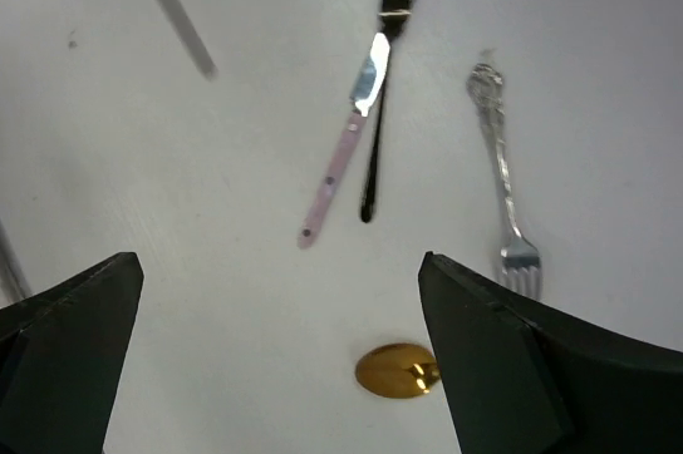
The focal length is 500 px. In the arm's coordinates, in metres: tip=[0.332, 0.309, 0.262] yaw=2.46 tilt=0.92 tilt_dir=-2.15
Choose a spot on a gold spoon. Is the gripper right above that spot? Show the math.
Gold spoon: pixel (394, 370)
Spot straight below the gripper: (328, 239)
Gap right in the image ≈ 0.050 m
Gap up in the image ≈ -0.098 m
Image right, in the arm's axes = (cos(yaw), sin(yaw)) = (cos(2.46), sin(2.46)) = (-0.777, 0.630)
Image up, in the arm's axes = (-sin(yaw), cos(yaw)) = (-0.630, -0.777)
Move = gap right × image right + gap up × image up = 0.050 × (-0.777, 0.630) + (-0.098) × (-0.630, -0.777) = (0.023, 0.108) m
Goal = tip + move = (0.332, 0.309) + (0.023, 0.108) = (0.355, 0.417) m
Length of the move = √(0.023² + 0.108²) = 0.110 m
Lined up (within 0.02 m)? 0.110 ≥ 0.02, so no
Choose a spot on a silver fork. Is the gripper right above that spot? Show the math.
Silver fork: pixel (504, 184)
Spot straight below the gripper: (328, 239)
Gap right in the image ≈ 0.136 m
Gap up in the image ≈ 0.041 m
Image right, in the arm's axes = (cos(yaw), sin(yaw)) = (cos(2.46), sin(2.46)) = (-0.777, 0.630)
Image up, in the arm's axes = (-sin(yaw), cos(yaw)) = (-0.630, -0.777)
Move = gap right × image right + gap up × image up = 0.136 × (-0.777, 0.630) + 0.041 × (-0.630, -0.777) = (-0.132, 0.054) m
Goal = tip + move = (0.332, 0.309) + (-0.132, 0.054) = (0.200, 0.363) m
Length of the move = √((-0.132)² + 0.054²) = 0.143 m
Lined up (within 0.02 m)? 0.143 ≥ 0.02, so no
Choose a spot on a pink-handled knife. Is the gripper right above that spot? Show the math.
Pink-handled knife: pixel (343, 153)
Spot straight below the gripper: (328, 239)
Gap right in the image ≈ 0.014 m
Gap up in the image ≈ 0.069 m
Image right, in the arm's axes = (cos(yaw), sin(yaw)) = (cos(2.46), sin(2.46)) = (-0.777, 0.630)
Image up, in the arm's axes = (-sin(yaw), cos(yaw)) = (-0.630, -0.777)
Move = gap right × image right + gap up × image up = 0.014 × (-0.777, 0.630) + 0.069 × (-0.630, -0.777) = (-0.054, -0.045) m
Goal = tip + move = (0.332, 0.309) + (-0.054, -0.045) = (0.278, 0.264) m
Length of the move = √((-0.054)² + (-0.045)²) = 0.070 m
Lined up (within 0.02 m)? 0.070 ≥ 0.02, so no
